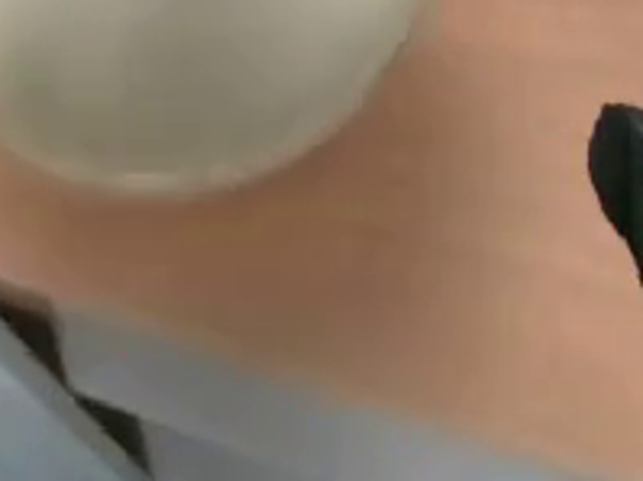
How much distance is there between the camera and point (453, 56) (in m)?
0.277

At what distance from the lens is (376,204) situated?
26.5cm

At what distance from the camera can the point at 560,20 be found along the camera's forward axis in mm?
279

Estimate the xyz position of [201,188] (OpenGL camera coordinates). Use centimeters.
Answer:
(-2.9, 1.3, -25.2)

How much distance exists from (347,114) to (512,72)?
0.157 feet

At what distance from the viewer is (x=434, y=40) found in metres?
0.279

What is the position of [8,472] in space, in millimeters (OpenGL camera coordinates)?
(-310, -231, -1020)

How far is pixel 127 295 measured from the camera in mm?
262

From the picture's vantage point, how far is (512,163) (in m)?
0.266

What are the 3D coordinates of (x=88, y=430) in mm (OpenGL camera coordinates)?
(-154, -125, -687)

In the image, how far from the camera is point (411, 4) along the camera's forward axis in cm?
26.3

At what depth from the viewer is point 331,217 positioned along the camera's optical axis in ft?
0.870

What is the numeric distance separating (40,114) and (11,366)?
29.9 centimetres

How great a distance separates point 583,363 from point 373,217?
57 mm

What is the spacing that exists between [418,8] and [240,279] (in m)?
0.079

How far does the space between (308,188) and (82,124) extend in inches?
2.37

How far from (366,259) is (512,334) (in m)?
0.037

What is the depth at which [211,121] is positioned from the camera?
268 mm
